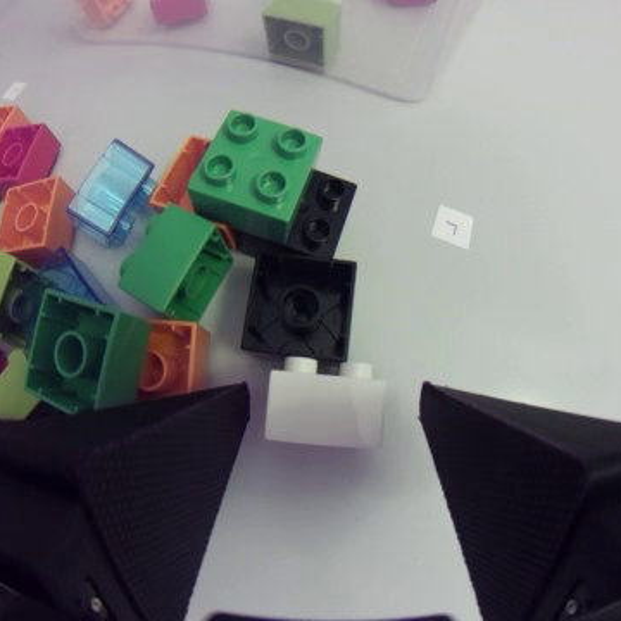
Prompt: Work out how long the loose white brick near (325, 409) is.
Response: It measures roughly 3.1 cm.

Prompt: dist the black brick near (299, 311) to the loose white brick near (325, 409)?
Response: Straight line: 3.3 cm.

